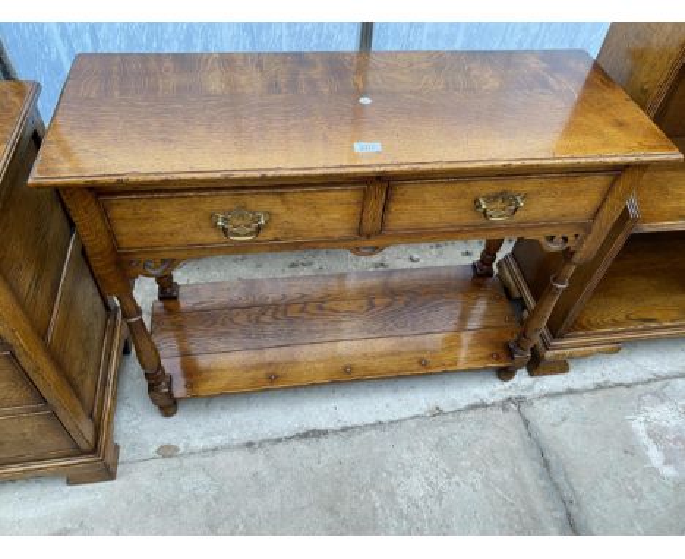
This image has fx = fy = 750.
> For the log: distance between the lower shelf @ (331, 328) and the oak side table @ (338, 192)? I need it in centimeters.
62.7 centimeters
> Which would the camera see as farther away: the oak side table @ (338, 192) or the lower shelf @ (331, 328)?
the lower shelf
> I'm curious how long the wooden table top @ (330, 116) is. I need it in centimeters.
101.0 centimeters
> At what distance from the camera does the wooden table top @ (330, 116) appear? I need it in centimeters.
128.0 centimeters
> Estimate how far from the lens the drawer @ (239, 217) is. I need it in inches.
49.0 inches
